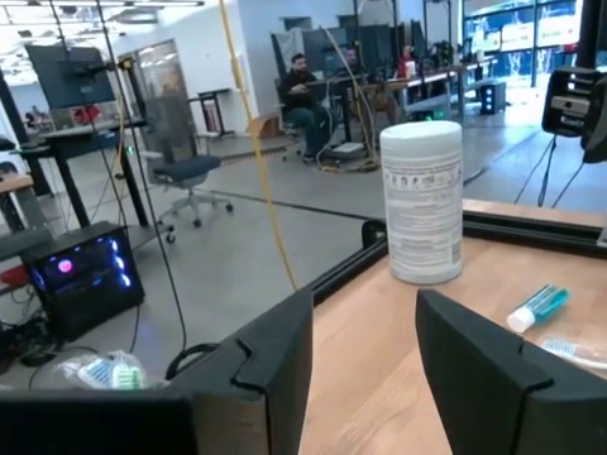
(1) Would moving the gripper 0.79 meters in its pointing direction leave it still before the tall whitish canister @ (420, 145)? Answer yes or no.
Solution: no
(2) What is the two-direction offset between the gripper axis and the white-capped teal tube @ (541, 305) in m? No need to be exact.
Solution: right: 0.24 meters and down: 0.18 meters
(3) State whether the tall whitish canister appears left or right of the gripper.
Solution: right
(4) Along the gripper's axis, how far is the white-capped teal tube @ (541, 305) ahead of the jaws in m? No need to be exact.
Solution: 0.31 meters
